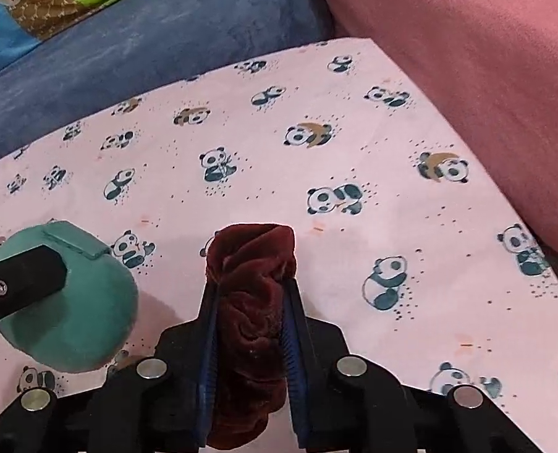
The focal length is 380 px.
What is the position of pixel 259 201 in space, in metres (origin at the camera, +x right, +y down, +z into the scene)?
(-0.013, -0.017, 0.251)

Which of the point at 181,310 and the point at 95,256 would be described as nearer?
the point at 95,256

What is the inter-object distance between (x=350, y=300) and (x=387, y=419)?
132 millimetres

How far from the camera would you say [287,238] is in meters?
0.130

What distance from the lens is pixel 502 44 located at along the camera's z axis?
305 mm

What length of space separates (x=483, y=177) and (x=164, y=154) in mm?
245

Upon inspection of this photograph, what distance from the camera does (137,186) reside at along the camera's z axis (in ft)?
0.941

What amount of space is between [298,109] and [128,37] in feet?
1.451

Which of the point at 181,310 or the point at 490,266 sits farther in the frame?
the point at 181,310

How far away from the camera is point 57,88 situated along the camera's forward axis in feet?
1.613

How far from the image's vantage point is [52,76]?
1.703 ft

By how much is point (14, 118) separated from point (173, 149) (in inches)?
14.74

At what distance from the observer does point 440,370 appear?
162 millimetres

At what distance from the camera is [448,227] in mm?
208

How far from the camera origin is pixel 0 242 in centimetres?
29.3

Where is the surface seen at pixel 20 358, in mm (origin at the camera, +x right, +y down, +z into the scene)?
(-177, 96, 211)

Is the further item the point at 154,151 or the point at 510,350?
the point at 154,151
